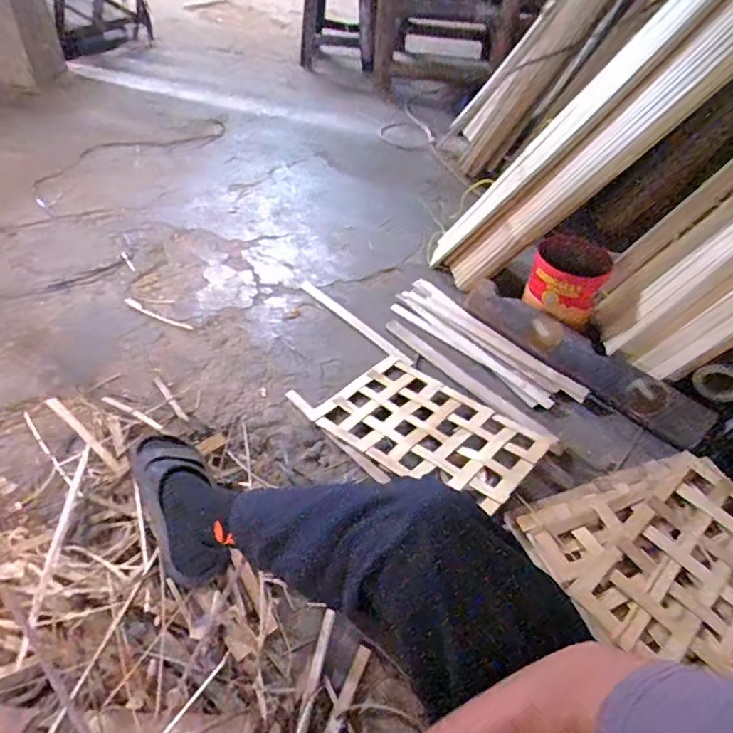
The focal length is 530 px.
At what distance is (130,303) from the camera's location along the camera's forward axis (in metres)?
1.101

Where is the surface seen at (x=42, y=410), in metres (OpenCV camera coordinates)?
(-0.553, 0.076, 0.900)

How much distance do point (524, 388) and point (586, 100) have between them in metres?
0.635

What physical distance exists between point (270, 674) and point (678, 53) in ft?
4.028

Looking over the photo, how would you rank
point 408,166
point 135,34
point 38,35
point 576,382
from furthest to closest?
point 135,34 > point 38,35 > point 408,166 > point 576,382

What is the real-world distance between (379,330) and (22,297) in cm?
76.3

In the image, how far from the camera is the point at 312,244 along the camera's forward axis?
131.2cm

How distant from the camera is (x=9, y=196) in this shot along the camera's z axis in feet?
4.591

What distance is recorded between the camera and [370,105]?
80.28 inches

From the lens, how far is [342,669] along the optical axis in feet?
2.101

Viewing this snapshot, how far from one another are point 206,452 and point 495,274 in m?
0.772

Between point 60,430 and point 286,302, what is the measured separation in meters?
0.487

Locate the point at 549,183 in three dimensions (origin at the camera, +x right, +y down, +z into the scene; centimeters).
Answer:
(38.4, -38.4, 110.7)

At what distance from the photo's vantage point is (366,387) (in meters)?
0.964

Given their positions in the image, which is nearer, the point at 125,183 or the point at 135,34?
the point at 125,183

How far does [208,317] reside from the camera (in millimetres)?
1078

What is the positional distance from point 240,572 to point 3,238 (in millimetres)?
1075

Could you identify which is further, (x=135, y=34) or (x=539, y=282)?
(x=135, y=34)

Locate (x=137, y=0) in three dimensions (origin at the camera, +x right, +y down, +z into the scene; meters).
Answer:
(-0.969, -1.551, 2.235)

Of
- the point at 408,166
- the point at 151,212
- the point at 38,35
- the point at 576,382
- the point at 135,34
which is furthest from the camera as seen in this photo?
the point at 135,34

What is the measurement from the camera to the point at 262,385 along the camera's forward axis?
967 millimetres

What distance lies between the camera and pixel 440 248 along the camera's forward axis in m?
1.279

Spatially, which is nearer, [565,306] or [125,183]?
[565,306]
